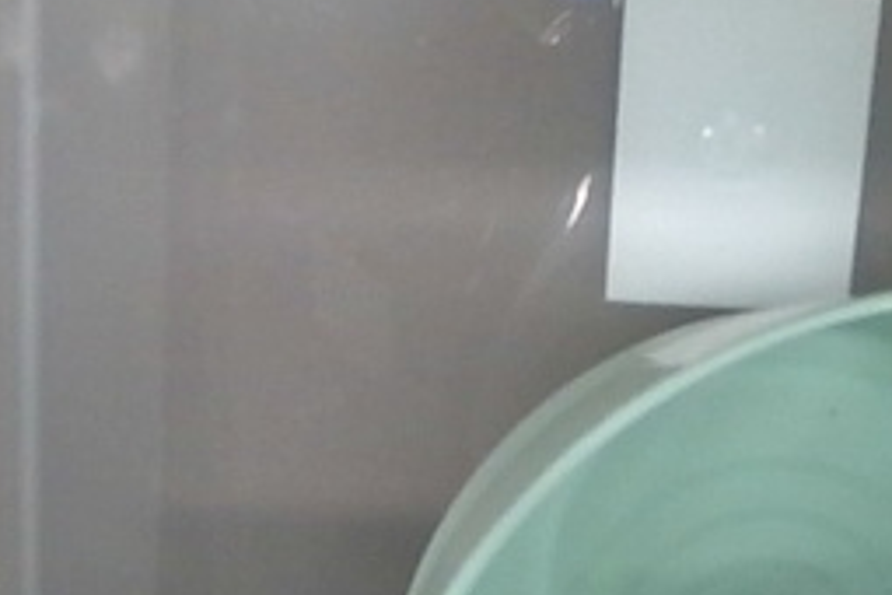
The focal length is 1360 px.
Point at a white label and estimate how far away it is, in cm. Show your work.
Position in the image: (743, 145)
Endpoints: (612, 140), (864, 156)
Span in the image = sqrt((864 - 612)^2 + (156 - 140)^2) = 253 px
True span: about 3.5 cm
Depth = focal length * true span / span in the image = 1360 * 3.5 / 253 = 18.8 cm
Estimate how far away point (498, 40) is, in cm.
19.2
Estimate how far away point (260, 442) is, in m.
0.21
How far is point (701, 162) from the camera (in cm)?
19.3
